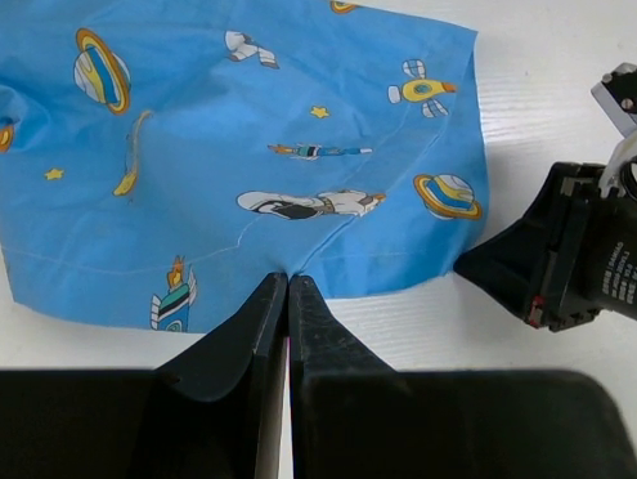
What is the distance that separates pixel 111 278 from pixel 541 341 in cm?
32.5

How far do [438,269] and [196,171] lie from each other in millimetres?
192

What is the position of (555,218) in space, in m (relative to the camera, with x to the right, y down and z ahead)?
(0.139, -0.013, 0.298)

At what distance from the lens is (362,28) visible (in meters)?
0.382

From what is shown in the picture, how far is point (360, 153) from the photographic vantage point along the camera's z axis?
370 mm

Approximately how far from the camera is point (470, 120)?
0.393 m

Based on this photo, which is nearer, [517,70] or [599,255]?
[599,255]

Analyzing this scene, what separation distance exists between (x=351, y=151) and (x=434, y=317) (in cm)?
14.0

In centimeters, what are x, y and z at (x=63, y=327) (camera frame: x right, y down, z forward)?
(-18.2, 6.3, 35.5)

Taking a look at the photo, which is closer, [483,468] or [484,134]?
[483,468]

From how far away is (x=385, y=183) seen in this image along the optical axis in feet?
1.213

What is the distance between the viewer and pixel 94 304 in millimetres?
341

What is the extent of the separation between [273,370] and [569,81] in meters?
0.399

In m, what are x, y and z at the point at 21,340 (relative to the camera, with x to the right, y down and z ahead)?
(-0.211, 0.072, 0.352)

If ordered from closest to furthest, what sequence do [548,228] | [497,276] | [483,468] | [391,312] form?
[483,468] → [548,228] → [497,276] → [391,312]

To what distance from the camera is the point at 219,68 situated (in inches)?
14.09

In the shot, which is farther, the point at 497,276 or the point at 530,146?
the point at 530,146

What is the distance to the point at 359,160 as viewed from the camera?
0.368 meters

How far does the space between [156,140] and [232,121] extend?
54 mm

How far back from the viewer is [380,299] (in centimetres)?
38.2

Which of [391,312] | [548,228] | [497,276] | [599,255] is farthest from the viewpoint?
[391,312]

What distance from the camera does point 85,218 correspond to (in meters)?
0.348

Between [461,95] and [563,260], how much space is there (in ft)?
0.532
